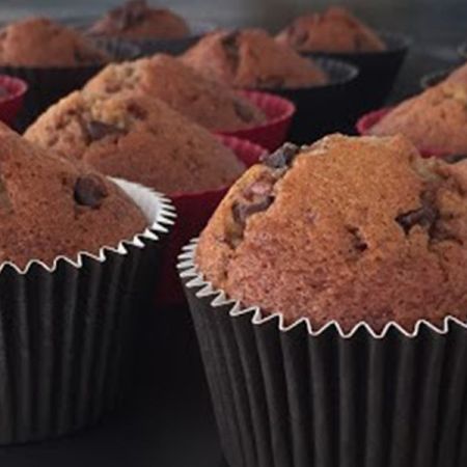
the black paper cupcake liner at pixel [375, 70] z distance from camera (centimeters) = 85.0
camera proximity the red paper cupcake liner at pixel [195, 221] vs the chocolate chip at pixel [419, 216] = chocolate chip
the banana muffin at pixel [137, 142] depth from viewpoint (centimeters) = 61.3
the spot at [326, 59] camera depth (centimeters) = 85.2
closer to viewer the spot at [321, 269] vs the spot at [34, 72] = spot at [321, 269]
the spot at [186, 15] distance to camera (centimeters) = 98.3
